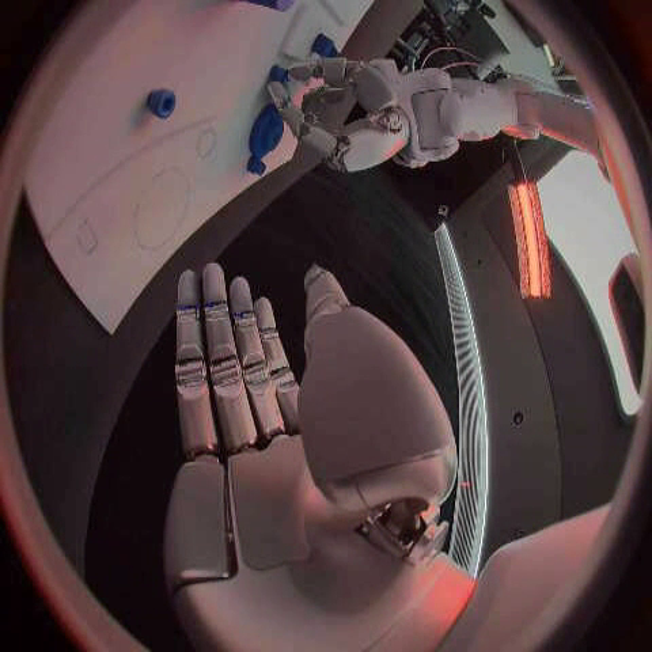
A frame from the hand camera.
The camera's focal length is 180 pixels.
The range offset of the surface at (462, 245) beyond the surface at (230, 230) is 6 feet.
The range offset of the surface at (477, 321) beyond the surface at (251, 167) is 5 feet.
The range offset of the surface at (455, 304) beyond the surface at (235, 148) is 6 feet.
